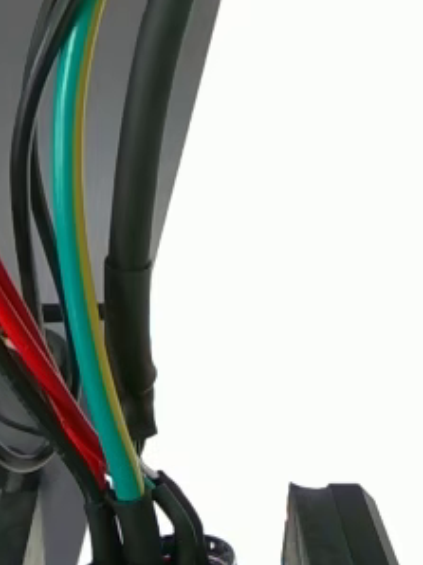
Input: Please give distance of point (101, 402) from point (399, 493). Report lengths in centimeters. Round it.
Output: Roughly 30 centimeters.
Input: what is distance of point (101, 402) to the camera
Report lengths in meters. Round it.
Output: Roughly 0.09 meters.
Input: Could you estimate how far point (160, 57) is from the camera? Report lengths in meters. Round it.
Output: Roughly 0.08 meters.
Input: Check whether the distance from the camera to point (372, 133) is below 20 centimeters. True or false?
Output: False.
